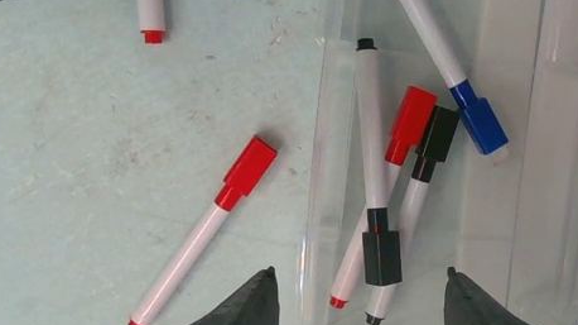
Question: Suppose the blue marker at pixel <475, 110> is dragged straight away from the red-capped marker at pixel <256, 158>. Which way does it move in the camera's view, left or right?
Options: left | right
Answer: right

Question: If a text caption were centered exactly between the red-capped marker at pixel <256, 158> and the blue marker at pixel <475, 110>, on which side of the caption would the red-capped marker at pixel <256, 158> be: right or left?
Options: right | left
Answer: left

